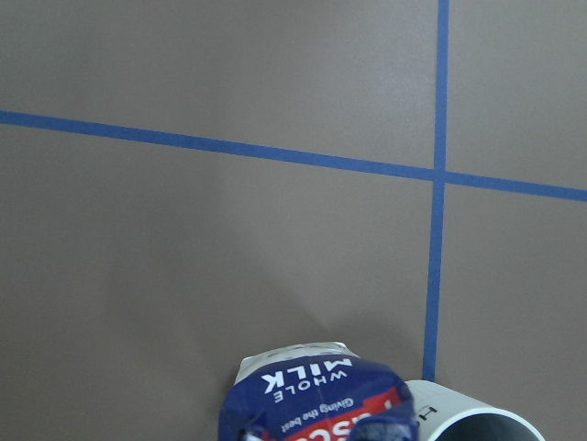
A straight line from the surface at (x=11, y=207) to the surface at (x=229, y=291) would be 16.8 centimeters long.
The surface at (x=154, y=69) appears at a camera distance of 33.3 centimeters.
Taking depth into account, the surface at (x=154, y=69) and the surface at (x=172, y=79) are 1.6 centimeters apart.
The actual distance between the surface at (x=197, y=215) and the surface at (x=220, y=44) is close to 14.0 centimeters.
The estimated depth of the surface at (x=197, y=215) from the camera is 31.8 centimeters.
